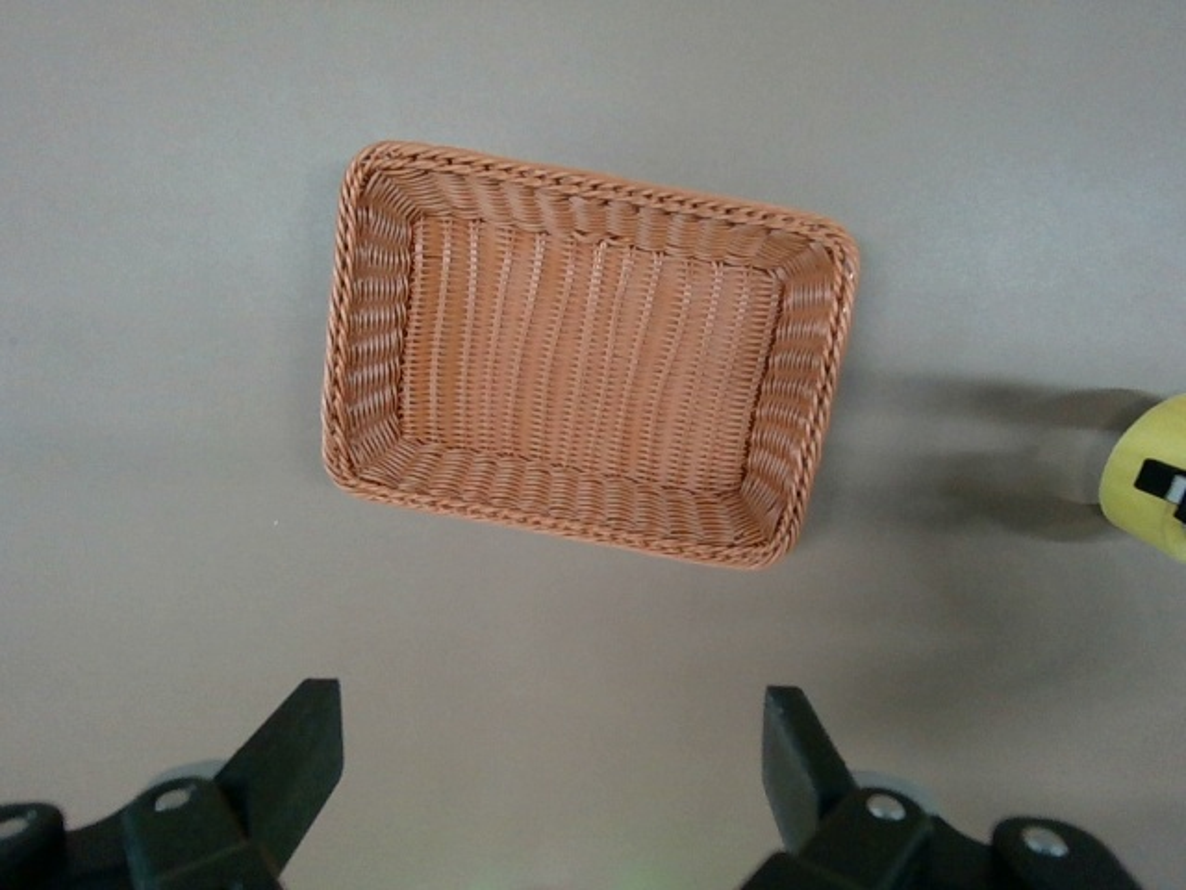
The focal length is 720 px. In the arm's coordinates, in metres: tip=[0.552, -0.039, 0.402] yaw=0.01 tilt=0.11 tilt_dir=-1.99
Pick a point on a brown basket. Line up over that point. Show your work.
Brown basket: at (369, 332)
Where the gripper would land: (609, 435)
Gap right in the picture ≈ -0.169 m
Gap up in the picture ≈ 0.082 m
Picture right, in the arm's axes = (cos(yaw), sin(yaw)) = (cos(0.01), sin(0.01)) = (1.000, 0.010)
Picture up, in the arm's axes = (-sin(yaw), cos(yaw)) = (-0.010, 1.000)
Move = gap right × picture right + gap up × picture up = -0.169 × (1.000, 0.010) + 0.082 × (-0.010, 1.000) = (-0.170, 0.080) m
Target = tip + move = (0.552, -0.039) + (-0.170, 0.080) = (0.382, 0.041) m
Length of the move = √((-0.170)² + 0.080²) = 0.188 m
Lined up before moving (within 0.02 m)? 0.188 ≥ 0.02, so no
